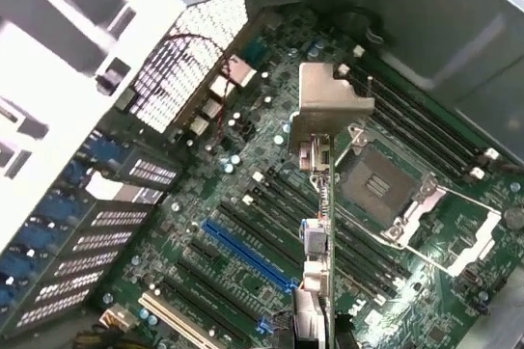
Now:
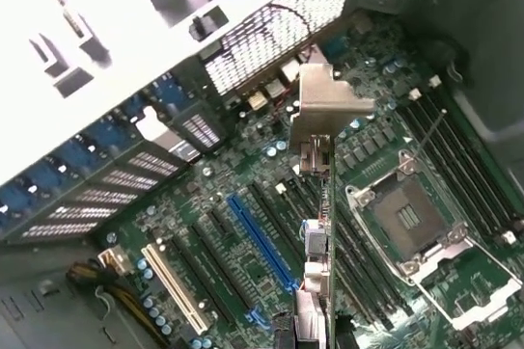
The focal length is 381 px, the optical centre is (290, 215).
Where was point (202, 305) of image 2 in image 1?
[212, 332]
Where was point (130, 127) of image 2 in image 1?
[80, 193]
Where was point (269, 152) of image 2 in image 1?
[227, 169]
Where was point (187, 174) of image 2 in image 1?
[158, 216]
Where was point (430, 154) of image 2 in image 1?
[378, 120]
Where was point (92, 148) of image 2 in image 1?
[52, 225]
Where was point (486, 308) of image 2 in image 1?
[475, 248]
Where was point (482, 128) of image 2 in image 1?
[419, 79]
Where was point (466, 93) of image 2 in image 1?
[392, 52]
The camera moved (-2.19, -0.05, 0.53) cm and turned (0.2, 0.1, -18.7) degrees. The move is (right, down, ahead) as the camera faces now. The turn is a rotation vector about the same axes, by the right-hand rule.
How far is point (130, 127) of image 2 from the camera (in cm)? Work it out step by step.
In image 1: (80, 193)
Lens distortion: small
Without the rotation = (80, 193) rotated by (-0.2, -0.1, 18.7) degrees = (97, 128)
Shift in x = 97 - 130 = -33 px
Pixels from centre = 97 - 290 = -193 px
Depth = (focal length × move right - pixels from centre × move ahead) / shift = (381 × (-2.19) - (-193) × 0.53) / (-33) = (-834.39 - (-102.29)) / (-33) = -732.1 / (-33) = 22.2 cm
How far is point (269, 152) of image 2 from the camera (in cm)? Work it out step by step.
In image 1: (227, 169)
Lens distortion: small
Without the rotation = (227, 169) rotated by (-0.2, -0.1, 18.7) degrees = (244, 152)
Shift in x = 244 - 269 = -25 px
Pixels from centre = 244 - 290 = -46 px
Depth = (focal length × move right - pixels from centre × move ahead) / shift = (381 × (-2.19) - (-46) × 0.53) / (-25) = (-834.39 - (-24.38)) / (-25) = -810.01 / (-25) = 32.4 cm
